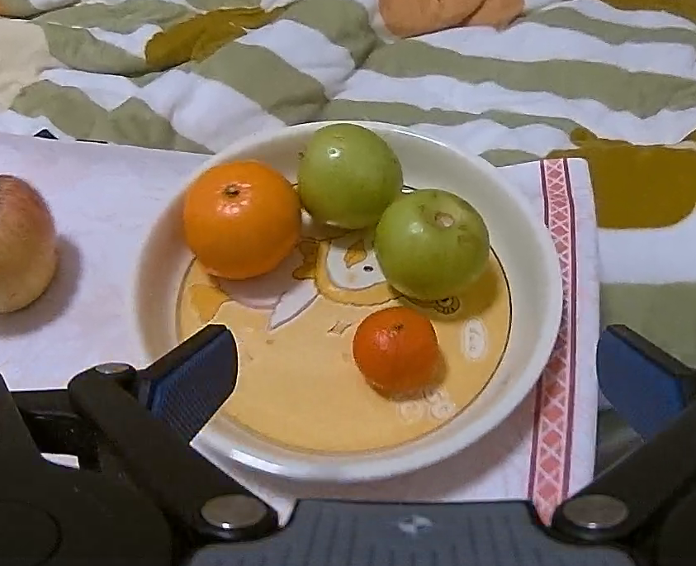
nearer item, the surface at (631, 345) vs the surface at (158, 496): The surface at (158, 496)
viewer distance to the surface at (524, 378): 0.242 metres
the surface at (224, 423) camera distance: 0.254 metres
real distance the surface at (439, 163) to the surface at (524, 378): 0.136 metres
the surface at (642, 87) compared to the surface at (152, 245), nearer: The surface at (152, 245)
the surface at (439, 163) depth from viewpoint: 0.327 metres
